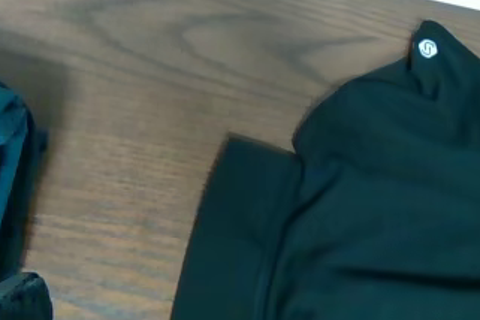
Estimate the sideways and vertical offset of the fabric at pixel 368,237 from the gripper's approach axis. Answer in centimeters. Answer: 7.6 cm right, then 20.4 cm down
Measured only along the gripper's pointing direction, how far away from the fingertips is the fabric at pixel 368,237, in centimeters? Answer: 26.9 cm
